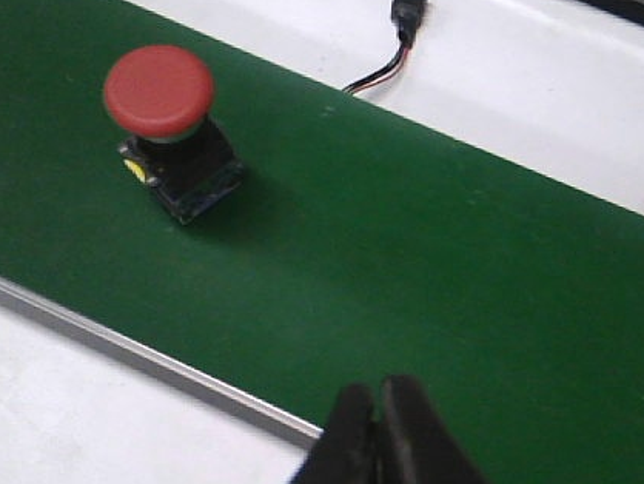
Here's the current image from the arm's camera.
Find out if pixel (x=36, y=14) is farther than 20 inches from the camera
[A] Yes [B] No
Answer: [B]
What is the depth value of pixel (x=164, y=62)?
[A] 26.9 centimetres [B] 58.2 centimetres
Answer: [A]
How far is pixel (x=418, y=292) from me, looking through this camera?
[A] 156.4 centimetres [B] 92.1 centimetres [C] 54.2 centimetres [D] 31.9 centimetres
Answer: [D]
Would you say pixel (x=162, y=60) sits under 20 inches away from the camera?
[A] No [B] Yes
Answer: [B]
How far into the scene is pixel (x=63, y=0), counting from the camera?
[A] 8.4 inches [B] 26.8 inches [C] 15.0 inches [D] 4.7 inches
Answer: [C]
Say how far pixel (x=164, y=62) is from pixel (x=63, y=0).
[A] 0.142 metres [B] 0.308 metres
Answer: [A]
